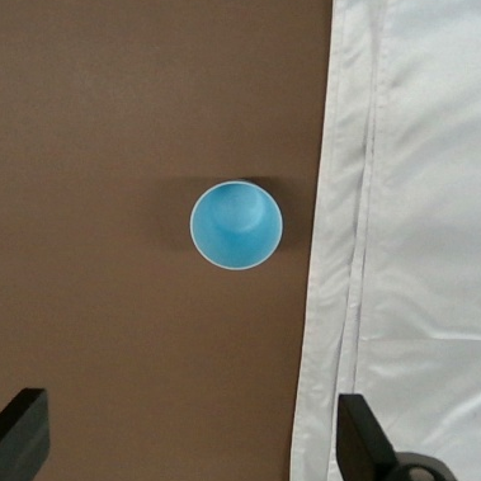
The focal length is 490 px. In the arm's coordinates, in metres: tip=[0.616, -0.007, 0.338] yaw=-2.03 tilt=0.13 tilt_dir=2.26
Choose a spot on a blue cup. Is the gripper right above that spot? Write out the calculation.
Blue cup: at (236, 221)
Where the gripper would land: (233, 222)
Error right in the picture ≈ 0.003 m
Error up in the picture ≈ 0.000 m
Picture right, in the arm's axes = (cos(yaw), sin(yaw)) = (cos(-2.03), sin(-2.03)) = (-0.443, -0.896)
Picture up, in the arm's axes = (-sin(yaw), cos(yaw)) = (0.896, -0.443)
Move = error right × picture right + error up × picture up = 0.003 × (-0.443, -0.896) + 0.000 × (0.896, -0.443) = (-0.001, -0.003) m
New position = tip + move = (0.616, -0.007) + (-0.001, -0.003) = (0.615, -0.010) m
Length of the move = √((-0.001)² + (-0.003)²) = 0.003 m
Lined up (within 0.02 m)? 0.003 < 0.02, so yes
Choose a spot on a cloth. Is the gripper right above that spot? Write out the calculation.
Cloth: at (467, 274)
Where the gripper would land: (233, 222)
Error right in the picture ≈ 0.237 m
Error up in the picture ≈ -0.057 m
Picture right, in the arm's axes = (cos(yaw), sin(yaw)) = (cos(-2.03), sin(-2.03)) = (-0.443, -0.896)
Picture up, in the arm's axes = (-sin(yaw), cos(yaw)) = (0.896, -0.443)
Move = error right × picture right + error up × picture up = 0.237 × (-0.443, -0.896) + (-0.057) × (0.896, -0.443) = (-0.156, -0.187) m
New position = tip + move = (0.616, -0.007) + (-0.156, -0.187) = (0.460, -0.194) m
Length of the move = √((-0.156)² + (-0.187)²) = 0.244 m
Lined up (within 0.02 m)? 0.244 ≥ 0.02, so no
